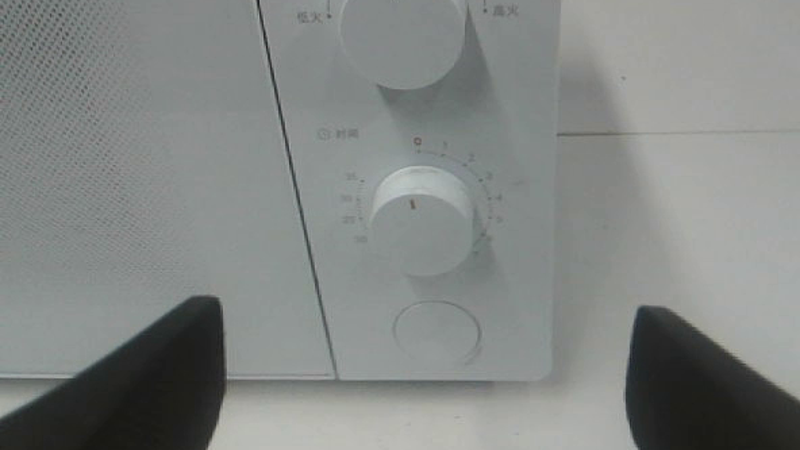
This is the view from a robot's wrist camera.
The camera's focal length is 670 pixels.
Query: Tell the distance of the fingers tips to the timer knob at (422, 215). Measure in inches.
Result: 4.2
